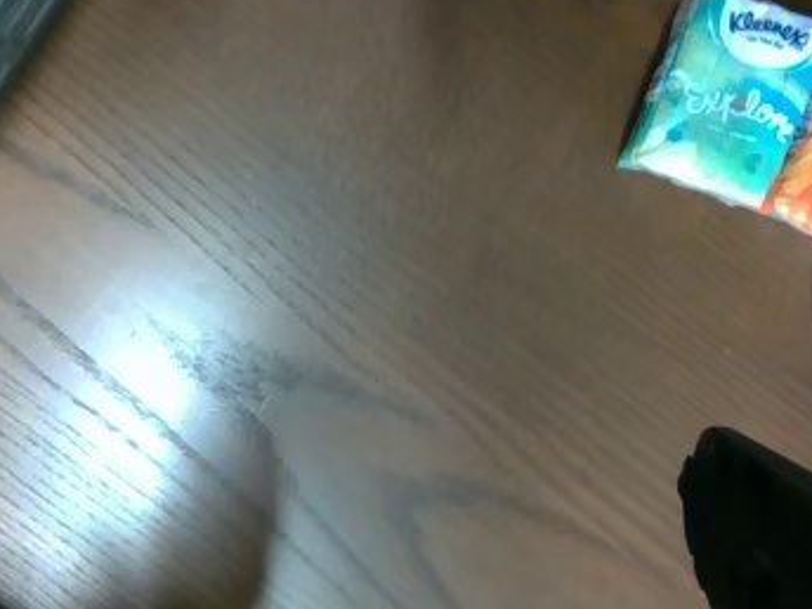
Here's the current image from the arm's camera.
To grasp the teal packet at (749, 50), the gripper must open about 5 cm.
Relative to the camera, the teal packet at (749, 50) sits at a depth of 28 cm.
